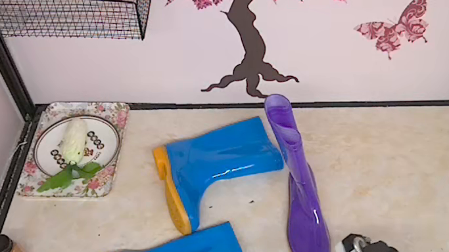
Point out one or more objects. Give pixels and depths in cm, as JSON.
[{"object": "floral tray", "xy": [35, 177], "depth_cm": 108.6}, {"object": "patterned plate", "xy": [102, 142], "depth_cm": 114.3}, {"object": "white flower with leaves", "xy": [74, 134], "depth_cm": 110.8}]
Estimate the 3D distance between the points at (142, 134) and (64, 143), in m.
0.184
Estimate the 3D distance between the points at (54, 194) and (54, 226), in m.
0.076
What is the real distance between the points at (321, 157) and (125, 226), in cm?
47.5
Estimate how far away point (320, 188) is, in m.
1.061
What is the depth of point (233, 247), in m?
0.949
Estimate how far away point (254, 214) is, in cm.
103.1
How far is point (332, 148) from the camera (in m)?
1.143
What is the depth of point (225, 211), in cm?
102.9
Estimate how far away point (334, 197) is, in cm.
105.6
